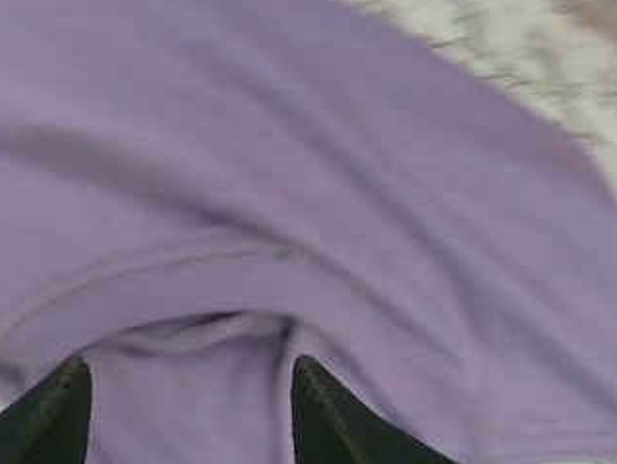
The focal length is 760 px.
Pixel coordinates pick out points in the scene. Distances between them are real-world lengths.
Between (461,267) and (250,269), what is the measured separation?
2.86 inches

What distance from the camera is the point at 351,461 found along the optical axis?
92mm

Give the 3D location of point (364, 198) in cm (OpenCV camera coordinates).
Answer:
(1.8, -1.1, 25.9)

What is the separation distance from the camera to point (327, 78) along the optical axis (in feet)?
0.863

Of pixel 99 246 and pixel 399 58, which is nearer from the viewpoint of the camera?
pixel 99 246

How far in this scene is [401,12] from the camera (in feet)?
1.007

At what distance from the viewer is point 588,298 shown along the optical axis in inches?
11.06

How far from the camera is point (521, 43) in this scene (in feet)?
1.031

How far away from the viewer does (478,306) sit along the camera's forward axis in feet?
0.899

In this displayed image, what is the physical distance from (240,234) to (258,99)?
0.045 m

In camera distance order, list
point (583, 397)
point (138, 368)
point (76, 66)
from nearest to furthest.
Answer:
1. point (76, 66)
2. point (138, 368)
3. point (583, 397)

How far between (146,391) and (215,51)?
0.121 metres

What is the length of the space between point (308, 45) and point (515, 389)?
0.480 ft

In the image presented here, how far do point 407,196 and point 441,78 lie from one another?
4.9 centimetres

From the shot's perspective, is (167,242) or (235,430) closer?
(167,242)

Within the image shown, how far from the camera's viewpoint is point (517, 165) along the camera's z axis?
0.907ft

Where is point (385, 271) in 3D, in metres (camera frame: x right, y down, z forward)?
(0.025, 0.014, 0.261)

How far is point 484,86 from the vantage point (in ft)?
0.940

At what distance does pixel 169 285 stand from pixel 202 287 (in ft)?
0.037

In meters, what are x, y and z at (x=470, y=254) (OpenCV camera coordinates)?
(0.054, 0.008, 0.266)

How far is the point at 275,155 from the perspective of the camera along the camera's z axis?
249 millimetres

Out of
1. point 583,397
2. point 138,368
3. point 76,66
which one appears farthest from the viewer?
point 583,397

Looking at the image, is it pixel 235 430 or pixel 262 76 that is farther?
pixel 235 430
